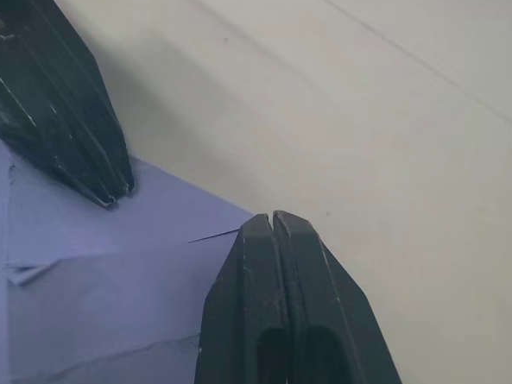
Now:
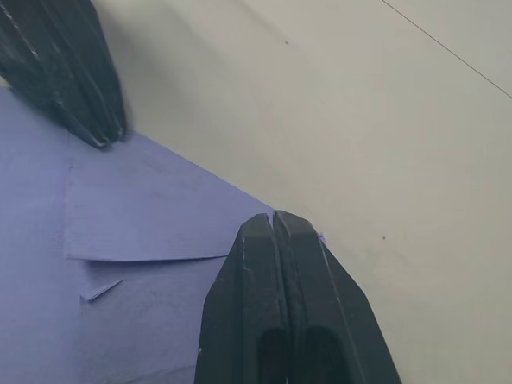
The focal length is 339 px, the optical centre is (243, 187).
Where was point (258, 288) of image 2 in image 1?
on the gripper
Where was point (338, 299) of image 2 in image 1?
on the gripper
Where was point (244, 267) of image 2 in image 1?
on the gripper
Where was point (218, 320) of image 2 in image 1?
on the gripper
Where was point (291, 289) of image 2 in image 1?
on the gripper
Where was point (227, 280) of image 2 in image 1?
on the gripper
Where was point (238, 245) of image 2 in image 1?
on the gripper
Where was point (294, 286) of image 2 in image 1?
on the gripper
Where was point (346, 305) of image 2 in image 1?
on the gripper
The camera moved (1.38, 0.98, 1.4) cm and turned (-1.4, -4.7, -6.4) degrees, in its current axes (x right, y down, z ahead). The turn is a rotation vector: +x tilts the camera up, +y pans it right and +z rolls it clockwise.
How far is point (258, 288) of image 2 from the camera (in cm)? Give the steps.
Same point in image 1: it moves with the camera, so can't triangulate
Estimated depth ≈ 6.2 cm
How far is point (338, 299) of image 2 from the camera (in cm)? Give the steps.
Same point in image 1: it moves with the camera, so can't triangulate
Estimated depth ≈ 6.2 cm
